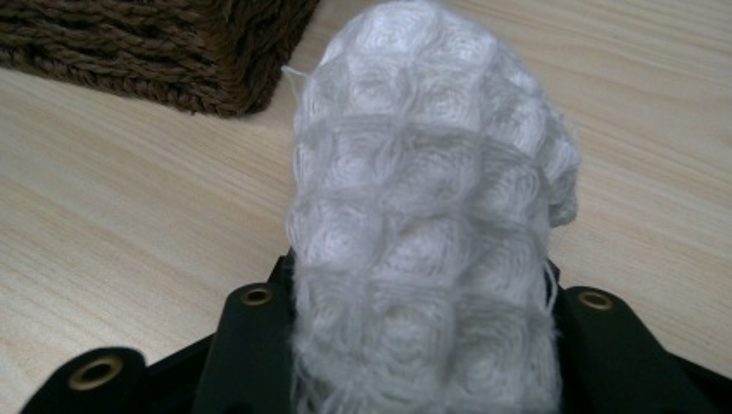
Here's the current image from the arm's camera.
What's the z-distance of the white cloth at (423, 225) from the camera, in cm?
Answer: 6 centimetres
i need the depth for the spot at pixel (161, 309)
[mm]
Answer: 114 millimetres
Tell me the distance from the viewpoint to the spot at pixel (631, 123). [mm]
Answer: 150 millimetres
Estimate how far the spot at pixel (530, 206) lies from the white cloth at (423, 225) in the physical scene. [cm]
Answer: 2 centimetres
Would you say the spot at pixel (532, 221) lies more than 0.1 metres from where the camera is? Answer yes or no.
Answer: No
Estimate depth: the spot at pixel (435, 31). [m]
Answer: 0.07 metres
